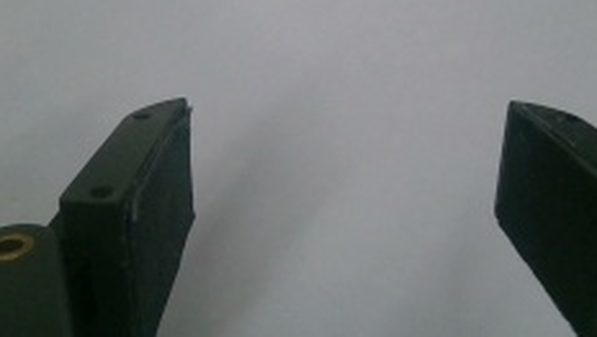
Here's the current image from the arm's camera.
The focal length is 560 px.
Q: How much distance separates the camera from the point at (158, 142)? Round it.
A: 0.09 meters
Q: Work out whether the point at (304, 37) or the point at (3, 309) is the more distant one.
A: The point at (304, 37)
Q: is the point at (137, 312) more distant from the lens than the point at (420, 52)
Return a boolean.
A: False
